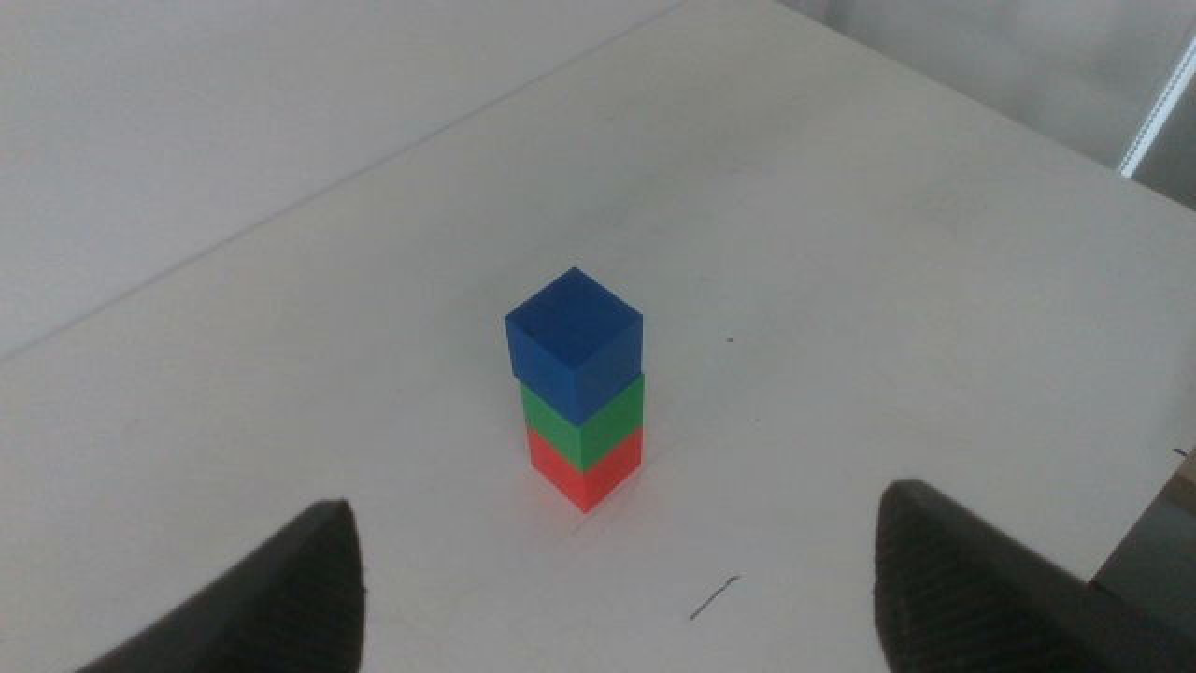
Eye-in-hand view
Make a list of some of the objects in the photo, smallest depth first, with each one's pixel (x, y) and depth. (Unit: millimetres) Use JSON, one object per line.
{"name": "blue cube", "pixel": [576, 344], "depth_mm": 427}
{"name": "green cube", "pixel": [583, 445], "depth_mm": 472}

